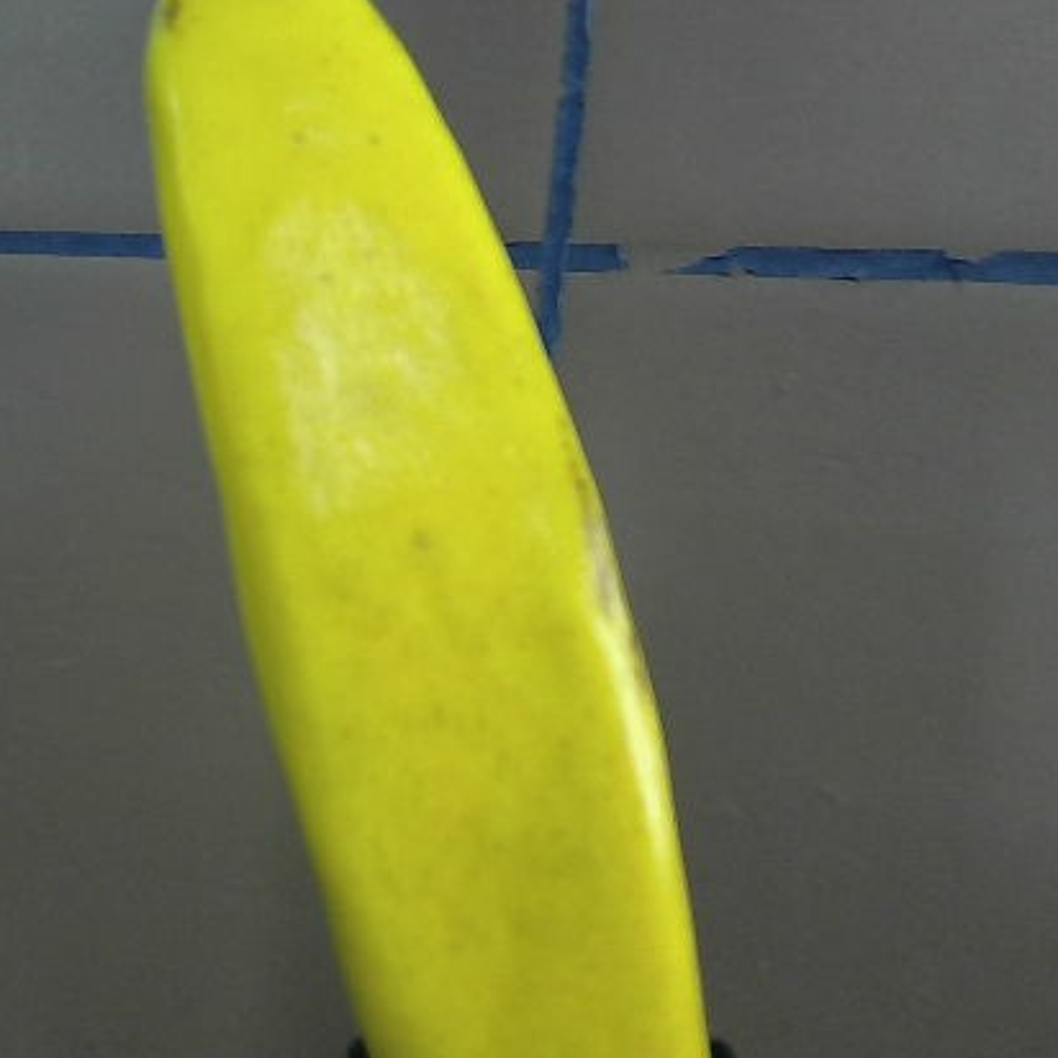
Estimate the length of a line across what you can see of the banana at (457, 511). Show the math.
Physical size ≈ 4.1 cm
Edges: (234, 571), (589, 476)
Size in pixels = sqrt((589 - 234)^2 + (571 - 476)^2) = 367 px
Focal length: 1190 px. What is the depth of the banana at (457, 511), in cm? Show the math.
Distance from the camera = focal length * physical size / size in pixels = 1190 * 4.1 / 367 = 13.3 cm
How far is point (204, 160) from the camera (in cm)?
13.9
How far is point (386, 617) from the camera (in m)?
0.125
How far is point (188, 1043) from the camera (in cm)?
43.2
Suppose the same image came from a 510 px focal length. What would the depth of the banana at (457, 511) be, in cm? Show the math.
Distance from the camera = focal length * physical size / size in pixels = 510 * 4.1 / 367 = 5.7 cm
